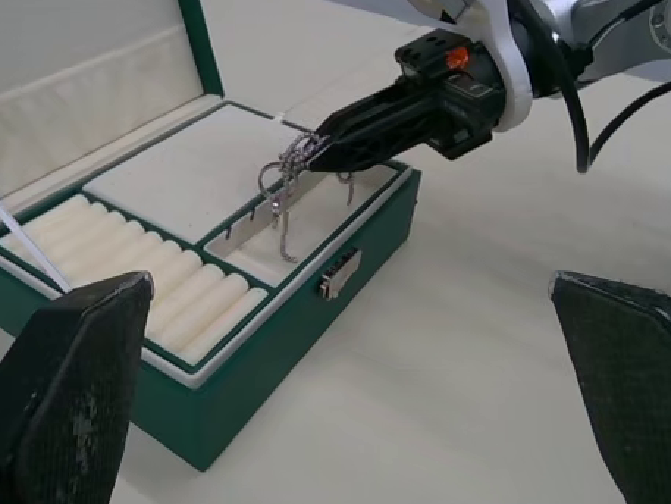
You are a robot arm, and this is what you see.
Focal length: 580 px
**Tell me the distance between the camera and the surface at (505, 50).
A. 0.06 m
B. 0.27 m
C. 0.13 m
D. 0.03 m**
B

**Check if the surface at (187, 171) is closer to camera than the surface at (444, 412).
A. No
B. Yes**
A

**How far from the surface at (204, 66) is the surface at (505, 50)?
A. 0.40 m
B. 0.25 m
C. 0.15 m**
B

**Tell me the distance between the camera and the surface at (319, 357).
A. 0.34 m
B. 0.19 m**
A

**How far does the surface at (80, 37) lie from the point of view of this shot?
A. 0.25 m
B. 0.35 m**
B

